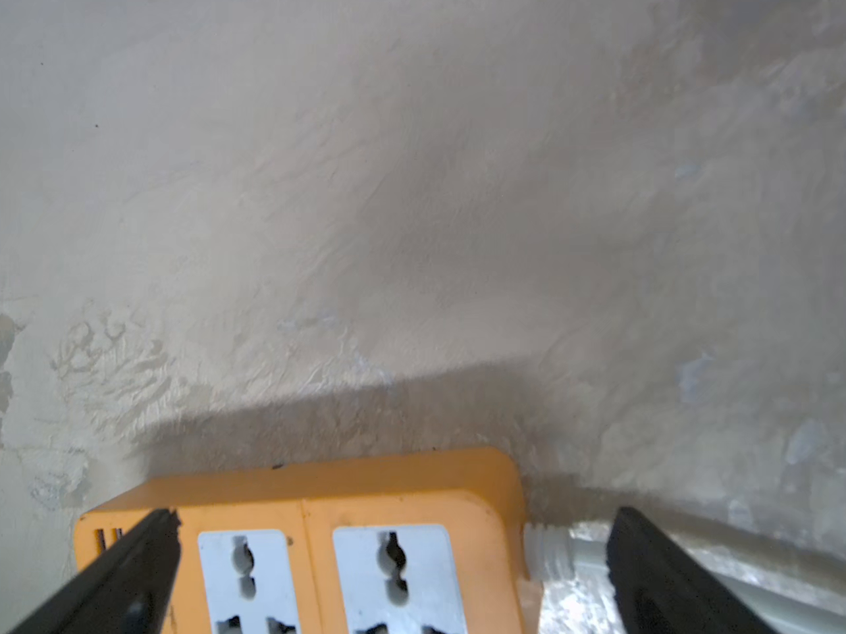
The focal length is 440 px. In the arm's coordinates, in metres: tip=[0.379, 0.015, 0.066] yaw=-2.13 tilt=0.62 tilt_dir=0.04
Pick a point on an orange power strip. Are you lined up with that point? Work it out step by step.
Orange power strip: pixel (350, 491)
Where the gripper would land if it went straight down: (425, 503)
Gap right in the image ≈ -0.024 m
Gap up in the image ≈ -0.002 m
Image right, in the arm's axes = (cos(yaw), sin(yaw)) = (cos(-2.13), sin(-2.13)) = (-0.531, -0.848)
Image up, in the arm's axes = (-sin(yaw), cos(yaw)) = (0.848, -0.531)
Move = gap right × image right + gap up × image up = -0.024 × (-0.531, -0.848) + (-0.002) × (0.848, -0.531) = (0.011, 0.021) m
Goal = tip + move = (0.379, 0.015) + (0.011, 0.021) = (0.390, 0.036) m
Length of the move = √(0.011² + 0.021²) = 0.024 m
Lined up (within 0.02 m)? 0.024 ≥ 0.02, so no
